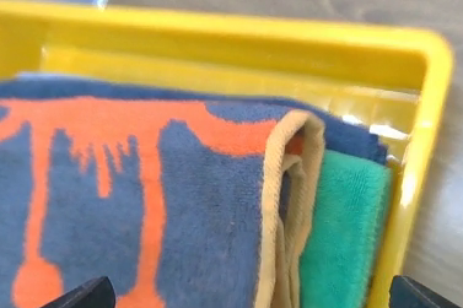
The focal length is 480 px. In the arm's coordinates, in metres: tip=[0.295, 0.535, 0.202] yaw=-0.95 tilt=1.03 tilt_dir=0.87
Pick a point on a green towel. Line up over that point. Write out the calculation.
Green towel: at (354, 187)
Going straight down, the gripper lands at: (316, 285)
Gap right in the image ~ 0.019 m
Gap up in the image ~ 0.042 m
Image right, in the arm's axes = (cos(yaw), sin(yaw)) = (cos(-0.95), sin(-0.95)) = (0.582, -0.813)
Image up, in the arm's axes = (-sin(yaw), cos(yaw)) = (0.813, 0.582)
Move = gap right * image right + gap up * image up = 0.019 * (0.582, -0.813) + 0.042 * (0.813, 0.582) = (0.045, 0.009) m
Goal = tip + move = (0.295, 0.535) + (0.045, 0.009) = (0.340, 0.544) m
Distance to move = sqrt(0.045**2 + 0.009**2) = 0.046 m
Lined up to begin with (within 0.02 m)? 0.046 >= 0.02, so no
